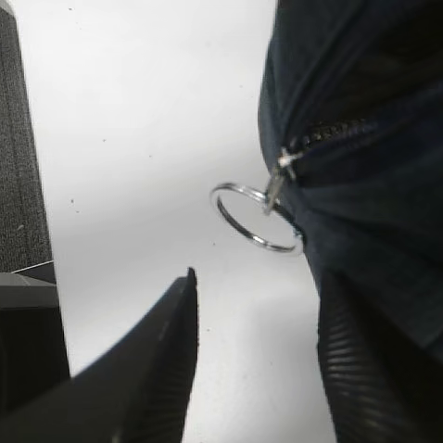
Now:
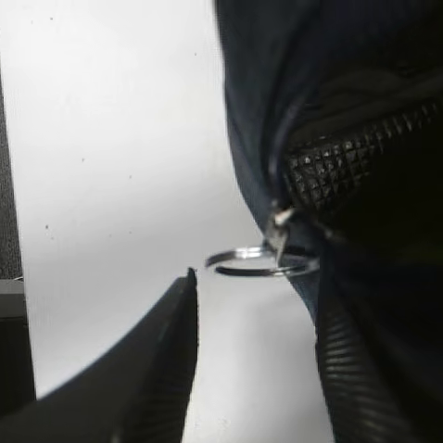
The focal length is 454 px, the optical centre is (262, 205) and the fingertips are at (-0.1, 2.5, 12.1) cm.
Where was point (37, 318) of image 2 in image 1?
[67, 294]
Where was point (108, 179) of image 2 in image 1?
[129, 158]
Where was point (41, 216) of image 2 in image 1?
[68, 193]
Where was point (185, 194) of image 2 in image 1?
[203, 171]
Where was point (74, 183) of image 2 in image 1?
[97, 162]
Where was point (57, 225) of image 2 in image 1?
[83, 202]
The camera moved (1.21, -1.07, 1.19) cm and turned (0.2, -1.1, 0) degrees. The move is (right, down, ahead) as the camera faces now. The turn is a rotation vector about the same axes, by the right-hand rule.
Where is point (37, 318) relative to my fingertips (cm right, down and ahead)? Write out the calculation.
Same point in image 1: (67, 294)
Lens distortion: small
Corrected for the turn = (67, 294) rotated by (-0.2, 1.1, 0) degrees = (77, 295)
Shift in x = 77 - 37 = 40 px
Pixels from centre = 77 - 262 = -185 px
Depth = (focal length * move right - pixels from centre * move ahead) / shift = (454 * 1.21 - (-185) * 1.19) / 40 = (549.34 - (-220.15)) / 40 = 769.49 / 40 = 19.2 cm
Right of the camera = (x - centre x) * depth / focal length = (37 - 262) * 19.2 / 454 = -9.5 cm
Down from the camera = (y - centre y) * depth / focal length = (318 - 205) * 19.2 / 454 = 4.8 cm
Offset = (right, down, depth) - fingertips = (-9.5, 4.8, 19.2) - (-0.1, 2.5, 12.1) = (-9.4, 2.3, 7.1) cm
Between the fingers? no
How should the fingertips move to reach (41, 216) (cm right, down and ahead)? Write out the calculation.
Same point in image 1: (68, 193)
Lens distortion: small
Corrected for the turn = (68, 193) rotated by (-0.2, 1.1, 0) degrees = (78, 195)
Shift in x = 78 - 41 = 37 px
Pixels from centre = 78 - 262 = -184 px
Depth = (focal length * move right - pixels from centre * move ahead) / shift = (454 * 1.21 - (-184) * 1.19) / 37 = (549.34 - (-218.96)) / 37 = 768.3 / 37 = 20.8 cm
Right of the camera = (x - centre x) * depth / focal length = (41 - 262) * 20.8 / 454 = -10.1 cm
Down from the camera = (y - centre y) * depth / focal length = (216 - 205) * 20.8 / 454 = 0.5 cm
Offset = (right, down, depth) - fingertips = (-10.1, 0.5, 20.8) - (-0.1, 2.5, 12.1) = (-10.0, -2.0, 8.7) cm
Between the fingers? no
